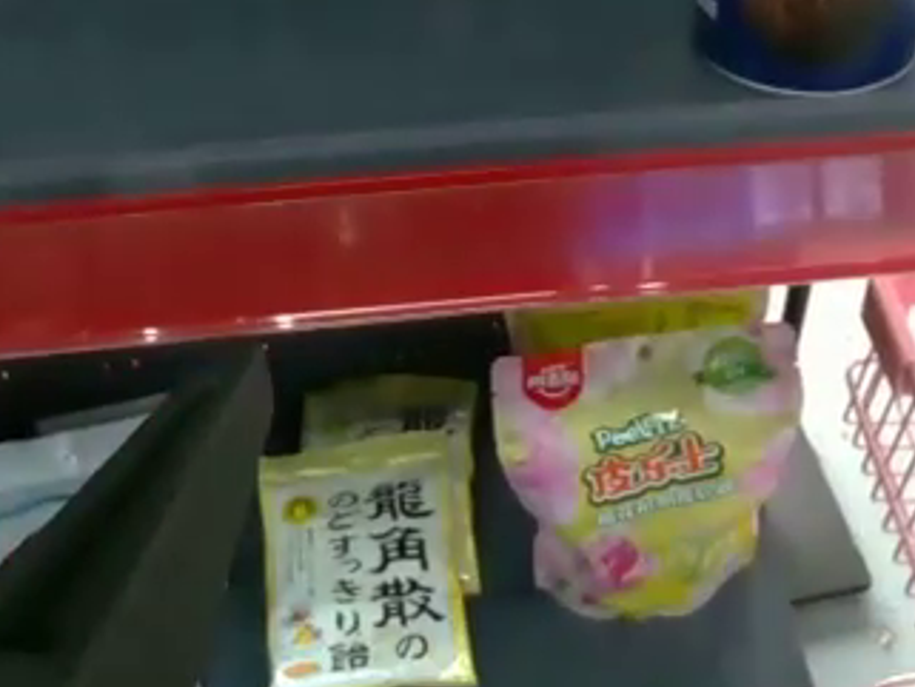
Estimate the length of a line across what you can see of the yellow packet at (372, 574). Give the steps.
True size ≈ 12.1 cm
Endpoints: (266, 586), (450, 566)
Size in pixels = √((450 − 266)² + (586 − 566)²) = 185 px
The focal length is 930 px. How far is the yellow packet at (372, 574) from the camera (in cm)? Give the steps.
Distance = focal length × true size / size in pixels = 930 × 12.1 / 185 = 60.8 cm
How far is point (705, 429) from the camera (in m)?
0.528
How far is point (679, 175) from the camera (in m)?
0.250
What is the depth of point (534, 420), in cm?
51.3
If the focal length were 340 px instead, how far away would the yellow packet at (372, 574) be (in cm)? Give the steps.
Distance = focal length × true size / size in pixels = 340 × 12.1 / 185 = 22.2 cm
